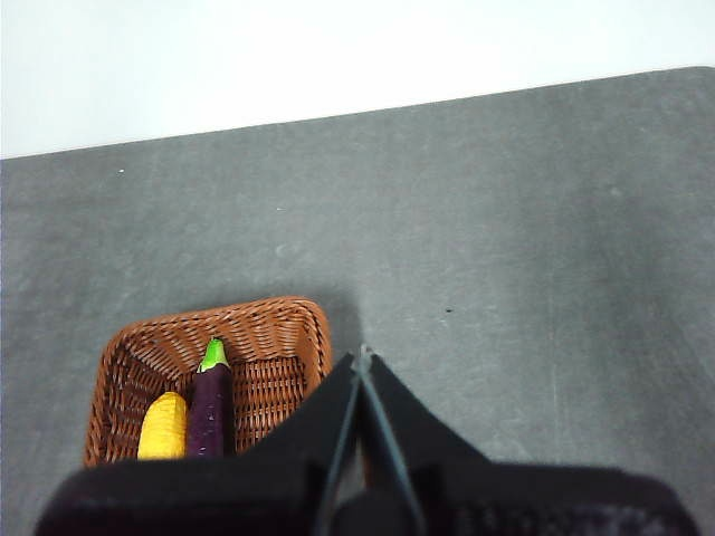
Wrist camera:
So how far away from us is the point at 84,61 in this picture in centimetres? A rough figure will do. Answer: 54 cm.
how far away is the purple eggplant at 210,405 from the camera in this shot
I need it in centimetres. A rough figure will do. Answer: 41 cm.
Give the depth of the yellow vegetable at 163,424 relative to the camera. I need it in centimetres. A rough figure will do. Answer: 40 cm.
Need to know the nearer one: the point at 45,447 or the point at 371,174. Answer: The point at 45,447.
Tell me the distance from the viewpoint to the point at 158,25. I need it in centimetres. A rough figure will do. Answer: 51 cm.
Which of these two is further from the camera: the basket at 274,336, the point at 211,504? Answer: The basket at 274,336.
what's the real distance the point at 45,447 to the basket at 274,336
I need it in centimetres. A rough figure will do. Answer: 23 cm.
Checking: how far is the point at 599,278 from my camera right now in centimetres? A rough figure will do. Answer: 47 cm.
